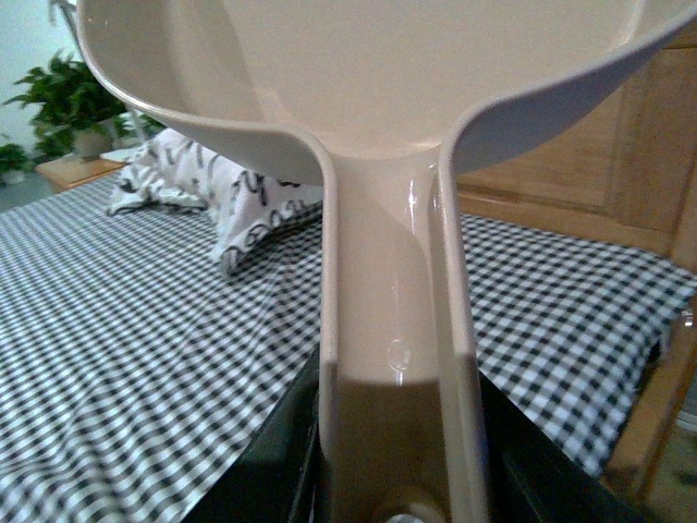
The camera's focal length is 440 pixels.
What's the distance to pixel (106, 400) from the camera position? A rough figure will do. Don't use digits.
fifty centimetres
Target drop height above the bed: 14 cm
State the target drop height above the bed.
The target drop height above the bed is 14 cm.
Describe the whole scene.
A glossy beige object with a wide, curved top and a narrow stem fills the middle of the view, close to the camera. Behind it is a bed with a checked cover and a patterned pillow, next to wooden furniture. Green potted plants stand in the background on the left.
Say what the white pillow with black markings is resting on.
The checked bed
